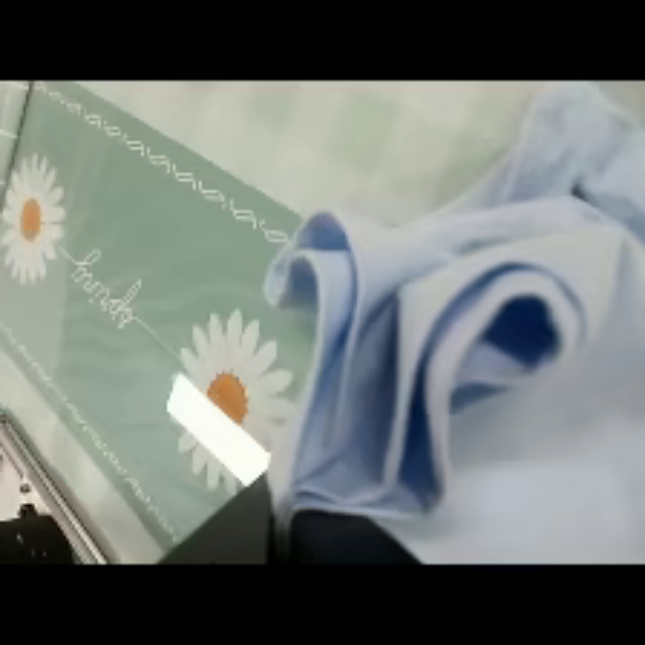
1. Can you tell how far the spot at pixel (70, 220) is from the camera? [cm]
58.6 cm
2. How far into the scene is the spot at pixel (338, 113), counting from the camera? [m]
0.386 m
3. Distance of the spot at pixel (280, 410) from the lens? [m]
0.415 m
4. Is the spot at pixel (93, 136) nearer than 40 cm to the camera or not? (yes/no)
no
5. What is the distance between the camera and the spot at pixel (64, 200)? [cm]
59.4 cm
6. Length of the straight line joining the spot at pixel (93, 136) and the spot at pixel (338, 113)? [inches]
10.3 in
